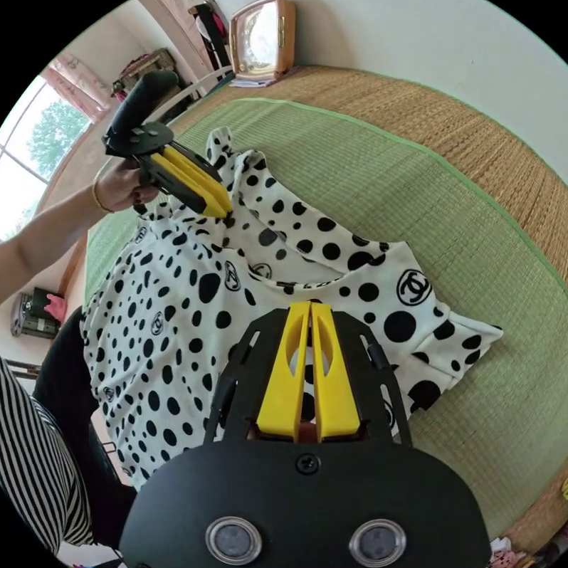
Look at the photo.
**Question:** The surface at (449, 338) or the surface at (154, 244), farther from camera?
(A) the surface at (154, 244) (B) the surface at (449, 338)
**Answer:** A

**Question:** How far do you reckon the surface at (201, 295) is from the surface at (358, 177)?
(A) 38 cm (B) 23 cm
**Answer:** B

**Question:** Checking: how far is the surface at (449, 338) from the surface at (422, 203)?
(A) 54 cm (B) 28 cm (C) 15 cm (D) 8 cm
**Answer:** C

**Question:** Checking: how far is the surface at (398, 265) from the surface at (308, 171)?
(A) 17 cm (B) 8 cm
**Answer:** A

